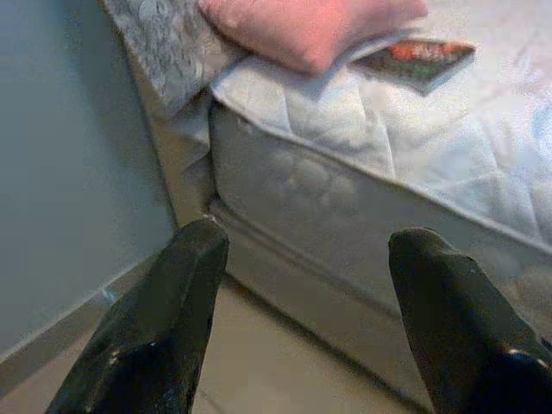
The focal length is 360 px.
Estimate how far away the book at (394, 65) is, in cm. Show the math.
True size ≈ 17.8 cm
Opposite edges: (352, 62), (460, 70)
Size in pixels = √((460 - 352)² + (70 - 62)²) = 108 px
Distance = focal length · true size / size in pixels = 360 · 17.8 / 108 = 59.3 cm
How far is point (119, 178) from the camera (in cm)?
82.0
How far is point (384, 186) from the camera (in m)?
0.476
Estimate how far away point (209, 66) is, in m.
0.611
